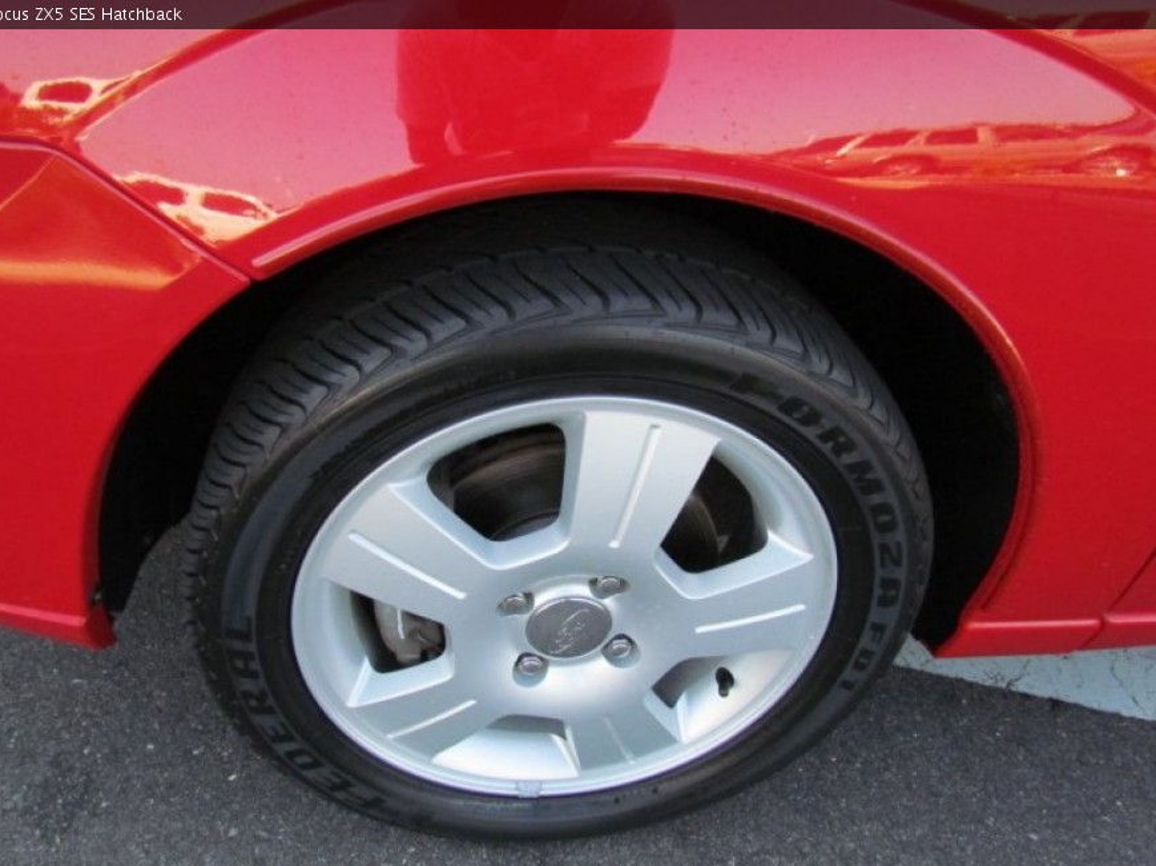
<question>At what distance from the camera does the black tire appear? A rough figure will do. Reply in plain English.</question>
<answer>The z-distance from the camera to the black tire is 1.2 meters.</answer>
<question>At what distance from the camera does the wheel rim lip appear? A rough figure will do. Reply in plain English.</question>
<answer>The z-distance from the camera to the wheel rim lip is 1.2 meters.</answer>
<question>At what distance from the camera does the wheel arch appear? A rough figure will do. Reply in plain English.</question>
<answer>The z-distance from the camera to the wheel arch is 1.3 meters.</answer>
